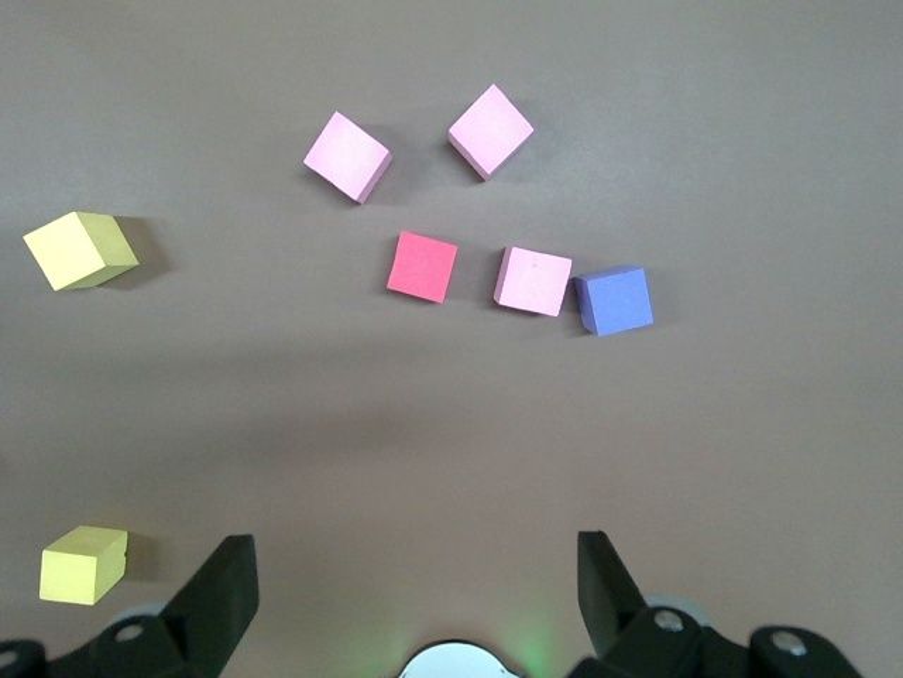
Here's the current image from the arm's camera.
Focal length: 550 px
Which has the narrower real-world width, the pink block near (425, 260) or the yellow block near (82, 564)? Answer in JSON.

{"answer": "pink block"}

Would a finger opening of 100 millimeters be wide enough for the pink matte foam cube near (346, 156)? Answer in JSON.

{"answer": true}

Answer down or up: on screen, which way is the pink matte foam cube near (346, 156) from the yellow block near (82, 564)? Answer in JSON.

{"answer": "up"}

